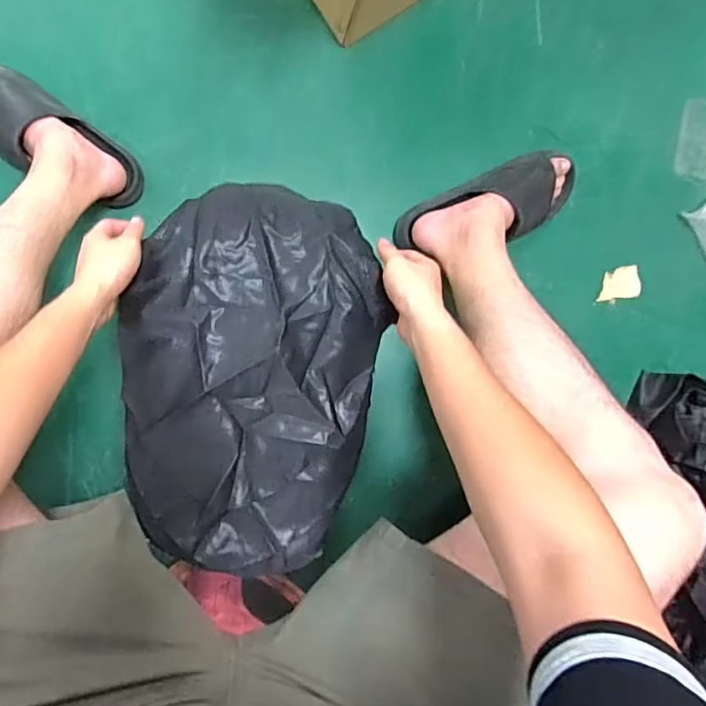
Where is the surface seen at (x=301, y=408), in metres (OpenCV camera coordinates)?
(-0.065, 0.064, 0.607)

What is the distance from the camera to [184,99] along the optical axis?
831 mm

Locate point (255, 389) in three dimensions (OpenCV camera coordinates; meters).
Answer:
(-0.116, 0.043, 0.594)

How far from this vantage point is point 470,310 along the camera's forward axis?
29.32 inches

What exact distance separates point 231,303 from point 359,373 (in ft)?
0.569

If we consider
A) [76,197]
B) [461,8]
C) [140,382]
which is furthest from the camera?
[461,8]

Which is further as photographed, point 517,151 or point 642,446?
point 517,151

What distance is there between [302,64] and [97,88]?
33.3 centimetres

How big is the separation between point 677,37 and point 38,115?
3.370ft

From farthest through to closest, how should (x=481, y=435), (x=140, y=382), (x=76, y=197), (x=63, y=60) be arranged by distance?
(x=63, y=60), (x=76, y=197), (x=140, y=382), (x=481, y=435)

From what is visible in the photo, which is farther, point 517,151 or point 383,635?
point 517,151

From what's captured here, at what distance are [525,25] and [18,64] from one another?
829mm

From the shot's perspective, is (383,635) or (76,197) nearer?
(383,635)

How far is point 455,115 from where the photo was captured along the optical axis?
91.3 cm

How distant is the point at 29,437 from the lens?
0.395 m

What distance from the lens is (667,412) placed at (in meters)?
0.943

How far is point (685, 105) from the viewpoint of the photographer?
3.279 ft

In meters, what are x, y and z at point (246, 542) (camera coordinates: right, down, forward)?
(-0.128, 0.219, 0.597)

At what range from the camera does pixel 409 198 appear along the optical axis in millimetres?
897

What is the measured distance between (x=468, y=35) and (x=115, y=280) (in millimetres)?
750

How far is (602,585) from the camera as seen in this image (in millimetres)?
369

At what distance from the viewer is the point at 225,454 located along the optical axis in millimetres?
590
